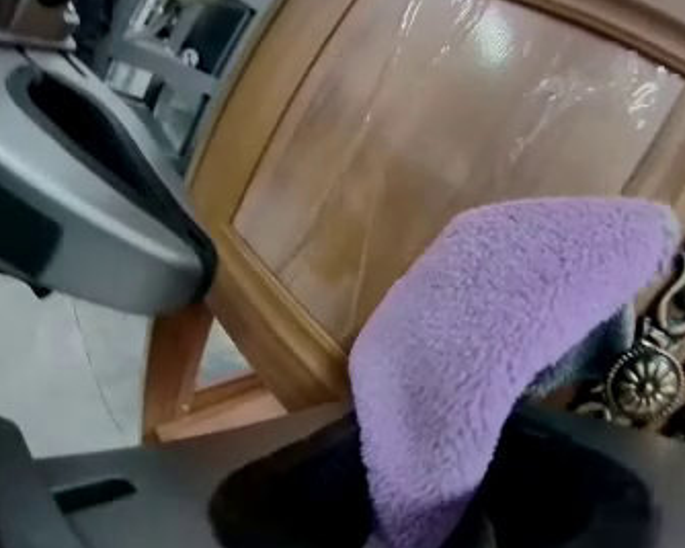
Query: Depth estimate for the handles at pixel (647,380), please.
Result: About 5.4 cm
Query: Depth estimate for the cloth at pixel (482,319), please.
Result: About 6.4 cm
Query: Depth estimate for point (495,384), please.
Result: About 6.0 cm
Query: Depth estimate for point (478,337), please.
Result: About 6.4 cm
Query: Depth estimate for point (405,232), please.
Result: About 12.6 cm
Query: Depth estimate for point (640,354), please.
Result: About 5.9 cm
